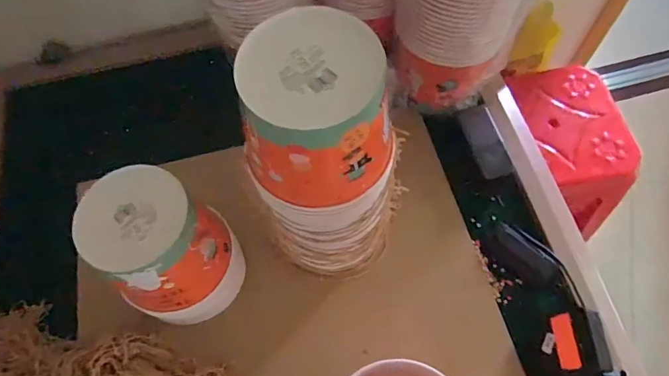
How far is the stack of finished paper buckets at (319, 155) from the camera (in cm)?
53.1
